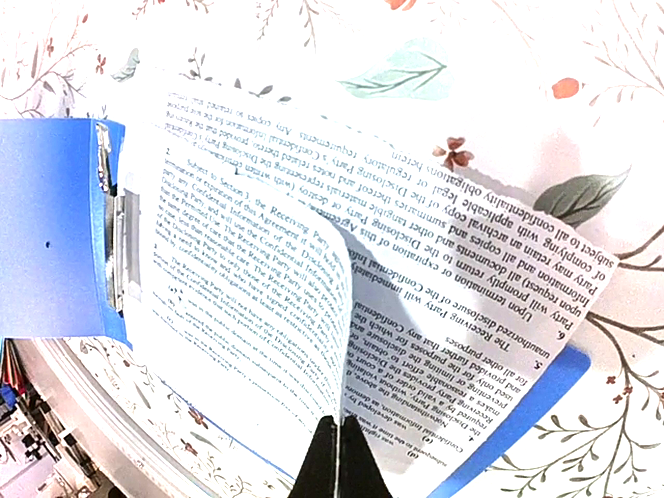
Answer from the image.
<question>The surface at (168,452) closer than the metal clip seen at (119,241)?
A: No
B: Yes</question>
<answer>A</answer>
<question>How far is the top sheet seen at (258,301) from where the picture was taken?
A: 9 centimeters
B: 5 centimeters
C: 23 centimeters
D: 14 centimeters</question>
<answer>D</answer>
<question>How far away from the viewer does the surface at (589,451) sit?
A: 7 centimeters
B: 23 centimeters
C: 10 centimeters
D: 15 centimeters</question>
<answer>C</answer>
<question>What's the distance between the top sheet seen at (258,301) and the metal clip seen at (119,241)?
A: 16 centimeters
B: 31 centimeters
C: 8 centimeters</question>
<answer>C</answer>
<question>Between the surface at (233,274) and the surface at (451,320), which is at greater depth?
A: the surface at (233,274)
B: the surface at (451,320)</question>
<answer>A</answer>
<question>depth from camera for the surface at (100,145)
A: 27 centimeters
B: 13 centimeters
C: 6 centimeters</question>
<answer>B</answer>
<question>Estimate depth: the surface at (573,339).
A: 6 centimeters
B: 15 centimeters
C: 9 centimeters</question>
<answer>C</answer>
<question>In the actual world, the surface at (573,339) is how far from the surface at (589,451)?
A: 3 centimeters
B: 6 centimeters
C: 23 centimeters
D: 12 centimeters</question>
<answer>B</answer>
